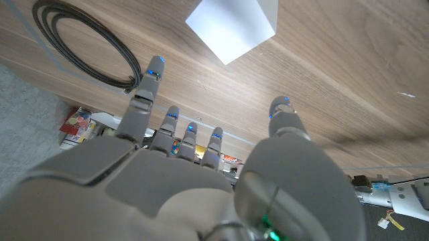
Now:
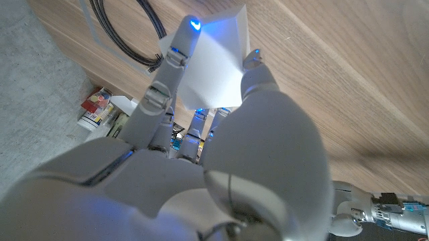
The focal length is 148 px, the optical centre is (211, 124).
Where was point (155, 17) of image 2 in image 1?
[119, 44]
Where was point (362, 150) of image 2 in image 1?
[343, 138]
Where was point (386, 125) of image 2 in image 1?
[362, 117]
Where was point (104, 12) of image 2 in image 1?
[61, 41]
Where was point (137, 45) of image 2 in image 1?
[107, 69]
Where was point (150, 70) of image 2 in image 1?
[126, 91]
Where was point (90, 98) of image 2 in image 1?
[69, 121]
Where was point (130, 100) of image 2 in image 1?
[112, 116]
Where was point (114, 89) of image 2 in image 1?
[92, 108]
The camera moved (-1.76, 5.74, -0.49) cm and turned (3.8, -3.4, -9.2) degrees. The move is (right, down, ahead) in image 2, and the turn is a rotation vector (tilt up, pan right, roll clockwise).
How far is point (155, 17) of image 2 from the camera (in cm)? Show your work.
In image 1: (119, 44)
Lens distortion: small, but non-square pixels can throw off triangulation
Depth ≈ 29.8 cm
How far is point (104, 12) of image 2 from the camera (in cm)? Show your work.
In image 1: (61, 41)
Lens distortion: small, but non-square pixels can throw off triangulation
Depth ≈ 35.2 cm
